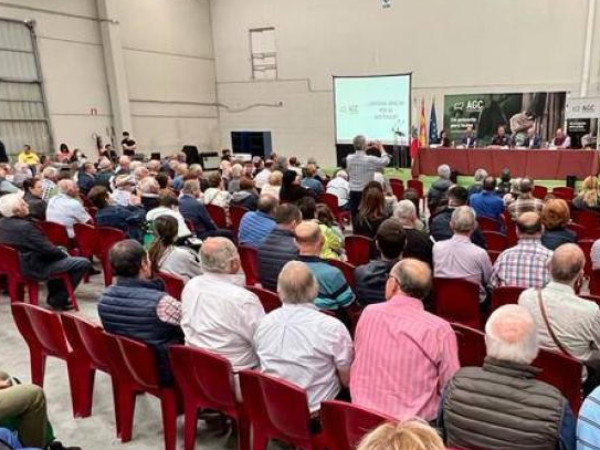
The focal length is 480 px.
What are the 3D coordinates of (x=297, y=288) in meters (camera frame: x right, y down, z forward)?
(0.03, 0.30, 2.40)

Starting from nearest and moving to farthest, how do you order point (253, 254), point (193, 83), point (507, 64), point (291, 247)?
point (291, 247)
point (253, 254)
point (507, 64)
point (193, 83)

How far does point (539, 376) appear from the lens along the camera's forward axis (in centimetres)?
222

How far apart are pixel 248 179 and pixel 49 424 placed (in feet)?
13.6

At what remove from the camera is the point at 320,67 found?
45.8 feet

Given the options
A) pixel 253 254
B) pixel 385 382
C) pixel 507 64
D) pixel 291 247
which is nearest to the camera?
pixel 385 382

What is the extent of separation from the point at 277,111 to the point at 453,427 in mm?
14468

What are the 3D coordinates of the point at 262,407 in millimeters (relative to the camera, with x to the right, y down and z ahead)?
(-124, 819, 2340)

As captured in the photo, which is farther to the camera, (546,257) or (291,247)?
(291,247)

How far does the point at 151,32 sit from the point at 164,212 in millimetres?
12578

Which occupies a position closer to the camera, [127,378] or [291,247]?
[127,378]

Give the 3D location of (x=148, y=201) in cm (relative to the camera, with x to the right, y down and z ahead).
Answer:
(-169, -31, 649)

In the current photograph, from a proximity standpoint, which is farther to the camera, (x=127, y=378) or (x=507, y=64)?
(x=507, y=64)

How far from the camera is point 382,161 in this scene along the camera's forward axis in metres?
7.05

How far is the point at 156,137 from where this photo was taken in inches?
627

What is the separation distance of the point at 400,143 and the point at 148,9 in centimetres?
862

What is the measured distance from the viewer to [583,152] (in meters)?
8.89

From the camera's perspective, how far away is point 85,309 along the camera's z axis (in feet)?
17.1

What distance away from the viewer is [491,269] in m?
3.27

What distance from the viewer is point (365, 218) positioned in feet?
14.9

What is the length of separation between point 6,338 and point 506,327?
14.2ft

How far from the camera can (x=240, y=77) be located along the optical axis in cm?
1633

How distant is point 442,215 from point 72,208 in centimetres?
392
